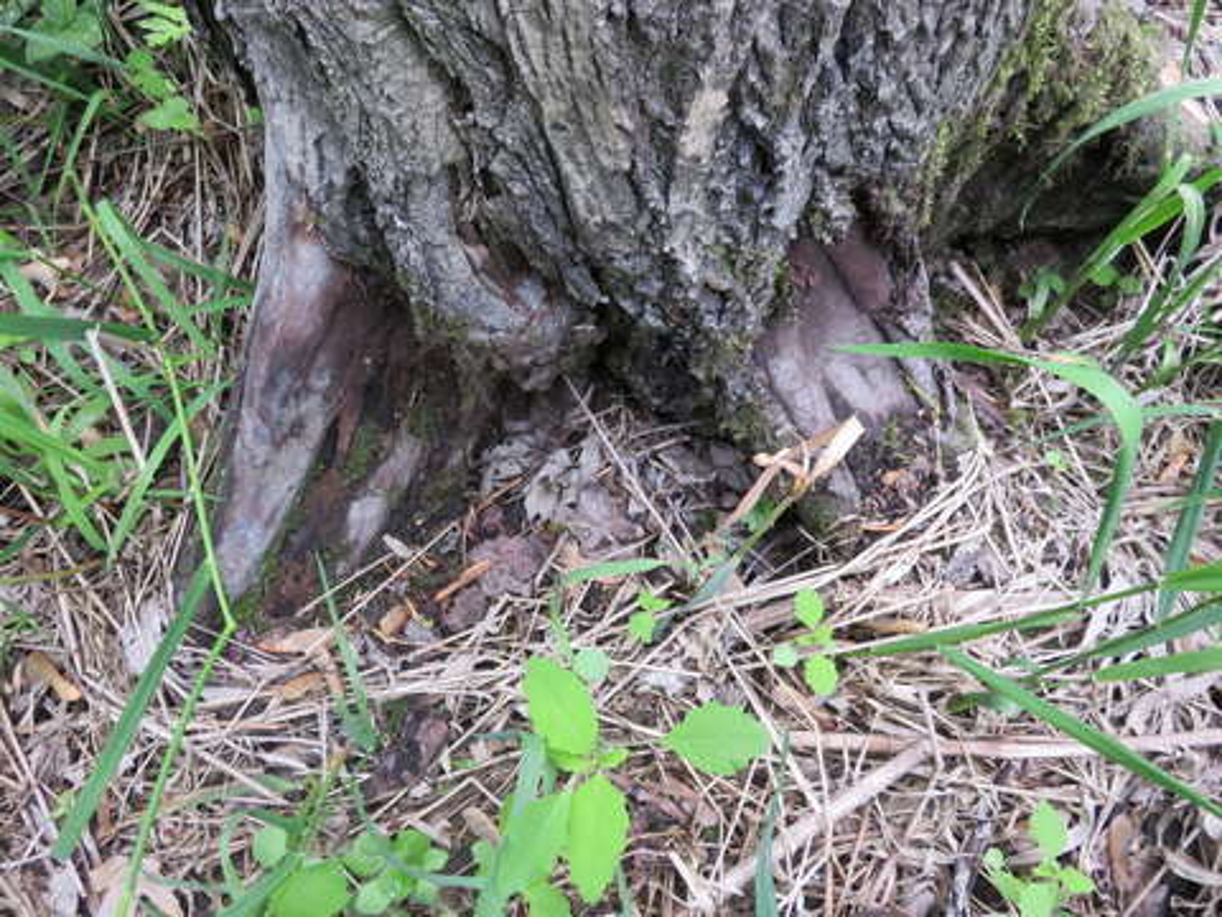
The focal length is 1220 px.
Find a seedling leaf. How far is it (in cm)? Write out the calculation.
Pixel: (596, 836)
Opposite edges: (589, 902), (602, 775)
Size in pixels = √((602 − 589)² + (902 − 775)²) = 128 px
Actual size ≈ 4.0 cm
Depth = focal length × actual size / size in pixels = 1220 × 4.0 / 128 = 38.1 cm
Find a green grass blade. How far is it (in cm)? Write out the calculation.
Pixel: (128, 722)
Opposite edges: (57, 857), (204, 569)
Size in pixels = √((204 − 57)² + (857 − 569)²) = 323 px
Actual size ≈ 11.1 cm
Depth = focal length × actual size / size in pixels = 1220 × 11.1 / 323 = 41.9 cm
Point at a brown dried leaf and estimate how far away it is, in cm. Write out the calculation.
Pixel: (413, 750)
Opposite edges: (380, 790), (441, 714)
Size in pixels = √((441 − 380)² + (790 − 714)²) = 97 px
Actual size ≈ 3.7 cm
Depth = focal length × actual size / size in pixels = 1220 × 3.7 / 97 = 46.5 cm
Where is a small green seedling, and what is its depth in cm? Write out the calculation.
Pixel: (810, 645)
Opposite edges: (803, 589), (818, 694)
Size in pixels = √((818 − 803)² + (694 − 589)²) = 106 px
Actual size ≈ 4.0 cm
Depth = focal length × actual size / size in pixels = 1220 × 4.0 / 106 = 46.0 cm
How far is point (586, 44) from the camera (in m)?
0.391
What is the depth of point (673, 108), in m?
0.410
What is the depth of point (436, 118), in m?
0.422
